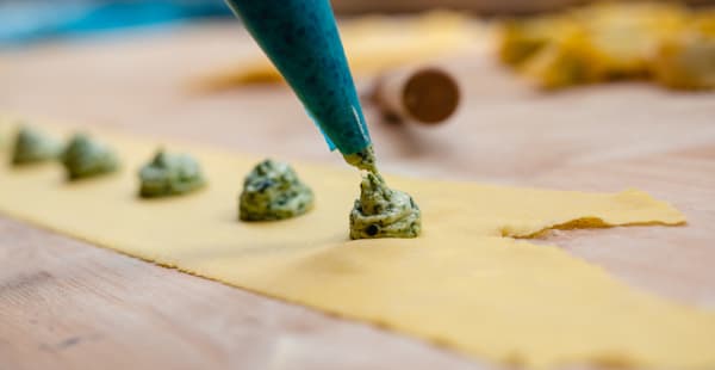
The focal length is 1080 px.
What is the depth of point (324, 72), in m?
0.409
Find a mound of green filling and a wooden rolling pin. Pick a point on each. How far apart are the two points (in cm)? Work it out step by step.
Mound of green filling: pixel (384, 211), depth ≈ 42.6 cm
Wooden rolling pin: pixel (416, 94), depth ≈ 57.0 cm
Difference across the image ≈ 6.1 cm
Depth difference = 57.0 − 42.6 = 14.4 cm
Total distance = √(difference across the image² + depth difference²) = √(6.1² + 14.4²) = 15.6 cm
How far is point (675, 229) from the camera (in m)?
0.423
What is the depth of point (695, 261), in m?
0.396
